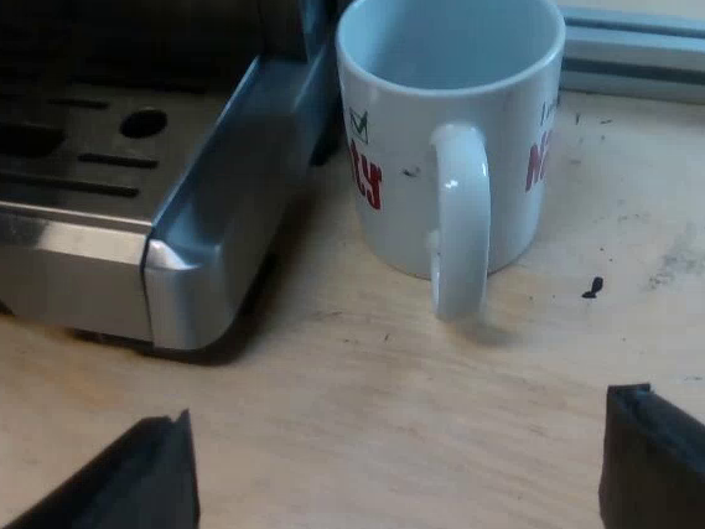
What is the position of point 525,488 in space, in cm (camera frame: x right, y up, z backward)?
(5.8, -7.5, -24.8)

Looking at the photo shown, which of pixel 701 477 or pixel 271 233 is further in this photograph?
pixel 271 233

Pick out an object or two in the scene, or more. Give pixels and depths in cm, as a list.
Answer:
- mug (450, 126): 25.2 cm
- metal rail (661, 52): 36.3 cm

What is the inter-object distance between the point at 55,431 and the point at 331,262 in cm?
12.6

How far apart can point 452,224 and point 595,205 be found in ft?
0.404

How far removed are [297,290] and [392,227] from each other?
0.049 metres

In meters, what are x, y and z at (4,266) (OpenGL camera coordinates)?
(-0.129, -0.001, -0.288)

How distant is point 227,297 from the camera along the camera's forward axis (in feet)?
0.917

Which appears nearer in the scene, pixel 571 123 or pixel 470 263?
pixel 470 263

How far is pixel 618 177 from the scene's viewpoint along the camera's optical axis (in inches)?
13.54

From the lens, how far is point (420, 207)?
28.4cm

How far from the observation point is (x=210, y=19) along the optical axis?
33.7cm

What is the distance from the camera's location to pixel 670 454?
87mm

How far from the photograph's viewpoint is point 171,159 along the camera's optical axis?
0.960 ft

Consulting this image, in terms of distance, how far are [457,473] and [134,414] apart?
121mm

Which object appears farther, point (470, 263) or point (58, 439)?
point (58, 439)

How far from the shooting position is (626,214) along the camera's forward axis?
32.8cm

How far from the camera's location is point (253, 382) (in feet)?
0.945
